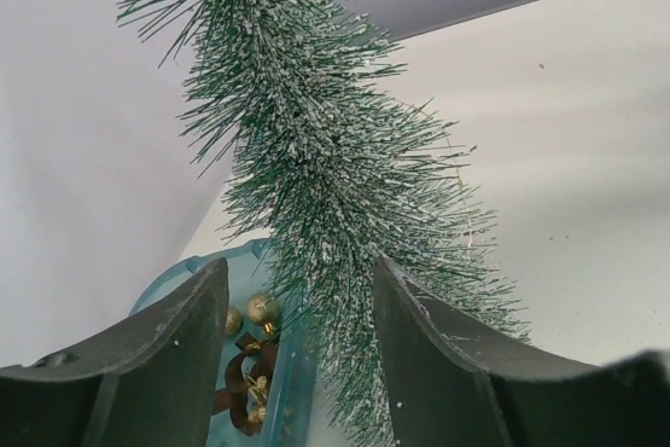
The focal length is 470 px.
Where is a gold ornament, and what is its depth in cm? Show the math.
Position in the image: (262, 311)
Opposite edges: (263, 292), (263, 325)
Apparent span = 325 − 292 = 33 px
Actual span ≈ 3.5 cm
Distance from the camera = focal length × actual span / apparent span = 470 × 3.5 / 33 = 49.8 cm
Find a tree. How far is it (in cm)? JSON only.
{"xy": [345, 169], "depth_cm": 19.5}
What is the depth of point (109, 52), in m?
0.67
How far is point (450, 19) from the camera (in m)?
0.79
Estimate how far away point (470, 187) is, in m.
0.50
